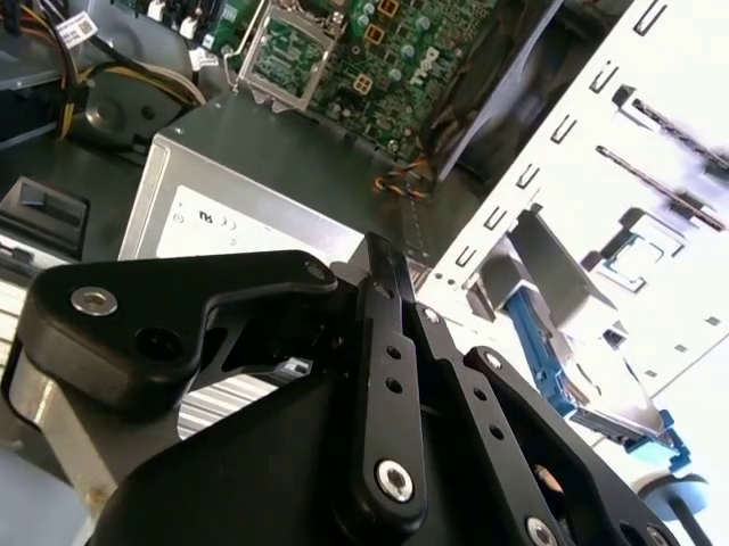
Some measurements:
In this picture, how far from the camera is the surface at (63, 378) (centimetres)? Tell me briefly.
Depth: 6.6 centimeters.

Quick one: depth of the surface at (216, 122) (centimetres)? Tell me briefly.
The surface at (216, 122) sits about 23.9 centimeters away.

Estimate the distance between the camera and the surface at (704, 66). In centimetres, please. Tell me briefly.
The depth is 31.9 centimeters.

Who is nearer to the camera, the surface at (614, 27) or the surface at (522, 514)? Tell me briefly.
The surface at (522, 514) is closest.

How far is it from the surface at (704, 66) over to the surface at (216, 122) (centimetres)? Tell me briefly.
It comes to 33.9 centimeters.

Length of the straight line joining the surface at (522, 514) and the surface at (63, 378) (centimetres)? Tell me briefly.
7.0 centimeters

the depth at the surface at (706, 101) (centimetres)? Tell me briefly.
Roughly 33.1 centimeters from the viewpoint.

